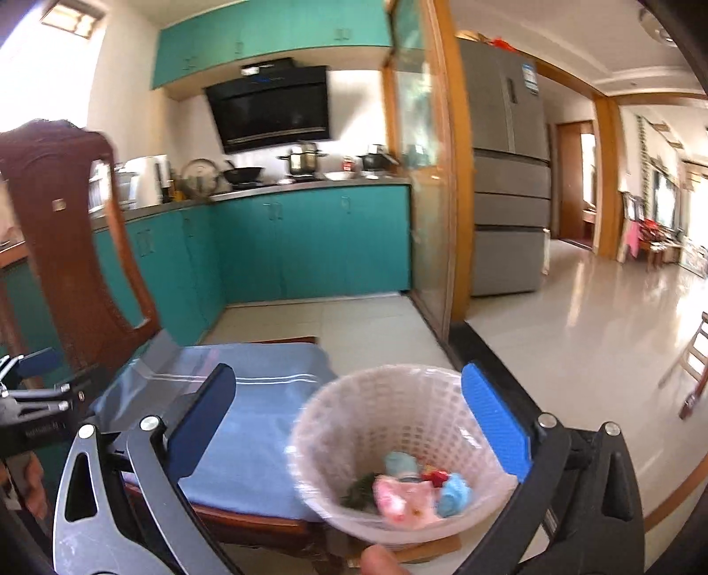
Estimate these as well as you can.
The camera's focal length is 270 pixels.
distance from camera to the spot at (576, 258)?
Approx. 2.57 metres.
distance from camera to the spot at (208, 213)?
Approx. 1.53 metres.
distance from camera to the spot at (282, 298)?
Approx. 1.82 metres.
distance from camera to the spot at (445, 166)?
Approx. 1.07 metres.
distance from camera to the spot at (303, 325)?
Approx. 1.56 metres.
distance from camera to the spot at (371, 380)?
Approx. 0.39 metres.
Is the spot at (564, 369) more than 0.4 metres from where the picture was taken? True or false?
True.
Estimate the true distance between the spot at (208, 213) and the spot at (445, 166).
Approx. 1.41 metres.
